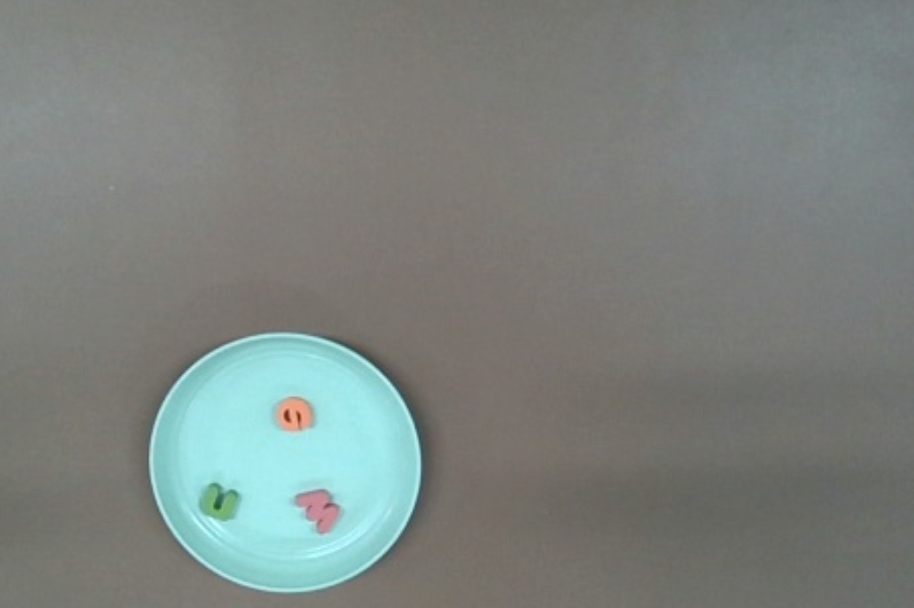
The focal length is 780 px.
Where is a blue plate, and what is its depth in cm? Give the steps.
Location: (232, 472)
Opposite edges: (149, 462), (419, 462)
Size in the image = 419 − 149 = 270 px
Physical size ≈ 19.8 cm
Depth = focal length × physical size ÷ size in the image = 780 × 19.8 ÷ 270 = 57.2 cm
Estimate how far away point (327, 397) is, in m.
0.575
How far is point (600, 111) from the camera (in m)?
0.533
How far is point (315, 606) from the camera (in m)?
0.617
